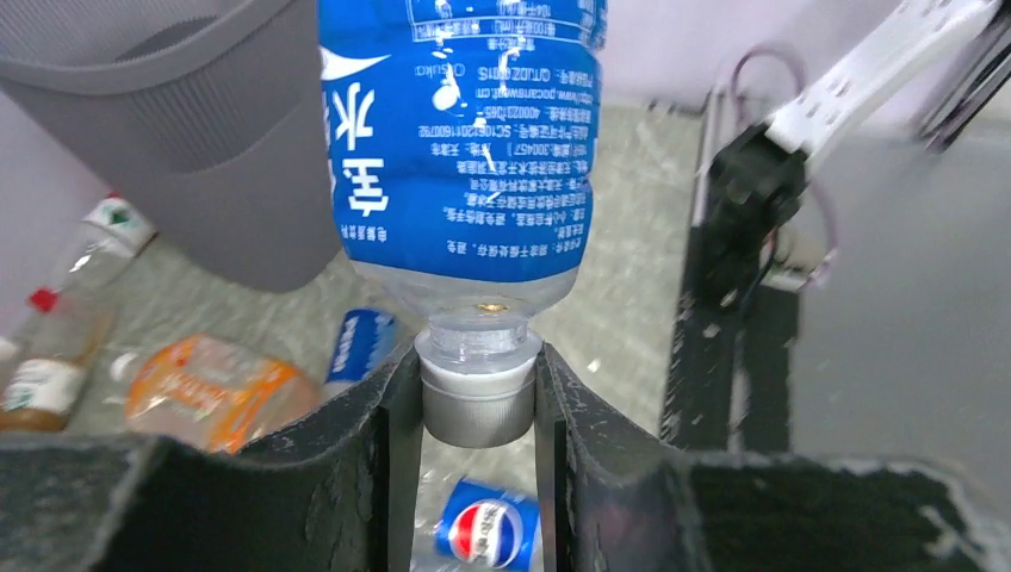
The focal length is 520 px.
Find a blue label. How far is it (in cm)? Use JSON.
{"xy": [461, 80], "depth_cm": 9.0}
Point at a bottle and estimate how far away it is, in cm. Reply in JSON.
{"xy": [75, 324], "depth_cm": 53.1}
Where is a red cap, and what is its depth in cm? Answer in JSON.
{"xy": [43, 298], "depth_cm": 54.1}
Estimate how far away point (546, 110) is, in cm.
9.3
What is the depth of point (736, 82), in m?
0.737
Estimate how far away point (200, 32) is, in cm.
34.9
